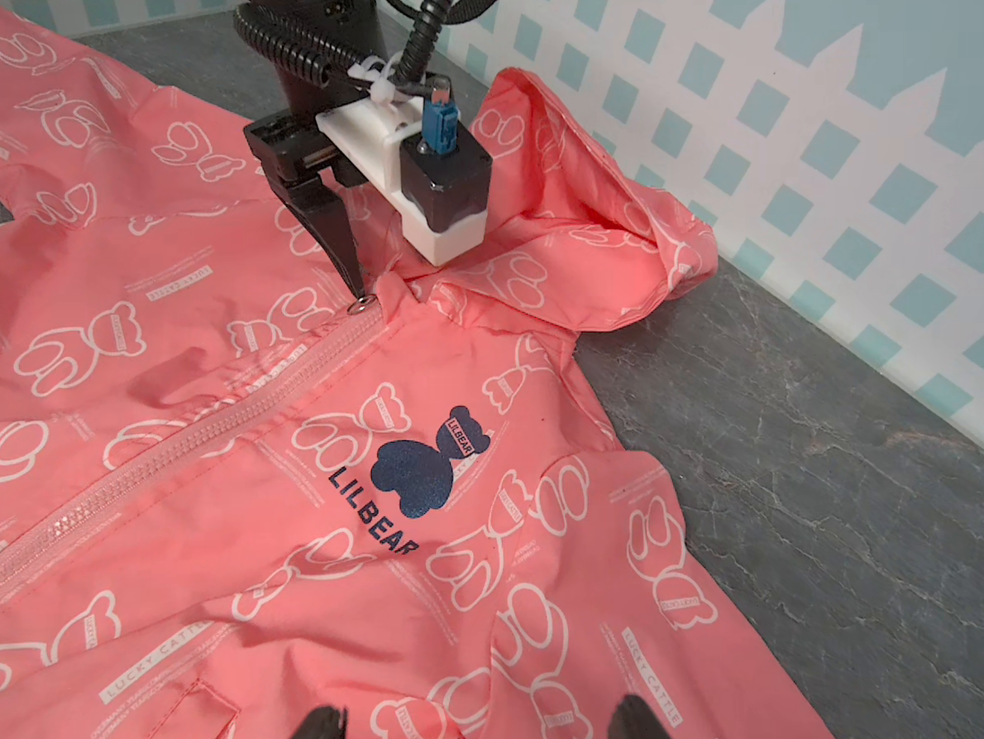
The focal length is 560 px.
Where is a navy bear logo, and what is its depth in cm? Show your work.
Pixel: (412, 471)
Edges: (391, 492), (479, 425)
Apparent span = √((479 − 391)² + (492 − 425)²) = 111 px
Real span ≈ 6.3 cm
Distance from the camera = focal length × real span / apparent span = 560 × 6.3 / 111 = 31.8 cm
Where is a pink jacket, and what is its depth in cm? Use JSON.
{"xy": [97, 505], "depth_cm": 26.3}
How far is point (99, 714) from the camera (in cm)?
21.3
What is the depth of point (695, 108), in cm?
48.1
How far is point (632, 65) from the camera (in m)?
0.501
